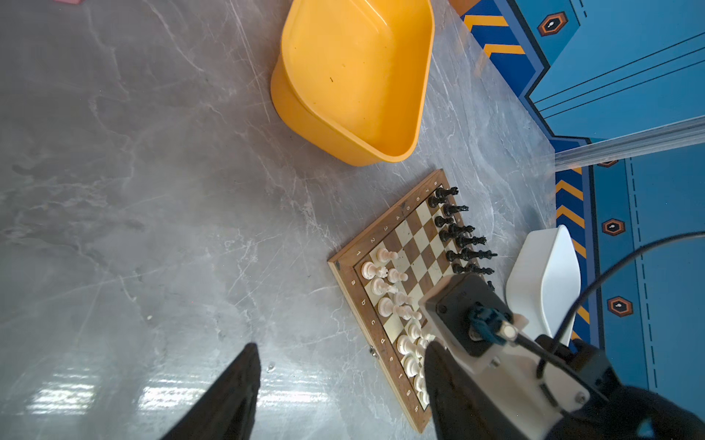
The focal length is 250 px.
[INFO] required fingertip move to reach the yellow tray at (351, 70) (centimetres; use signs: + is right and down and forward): (1.4, -10.1, 29.5)
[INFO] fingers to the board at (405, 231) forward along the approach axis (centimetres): 21.7
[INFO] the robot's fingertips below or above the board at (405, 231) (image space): below
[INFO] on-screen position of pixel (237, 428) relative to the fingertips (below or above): below
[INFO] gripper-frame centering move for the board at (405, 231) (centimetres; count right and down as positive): (8.4, 7.4)
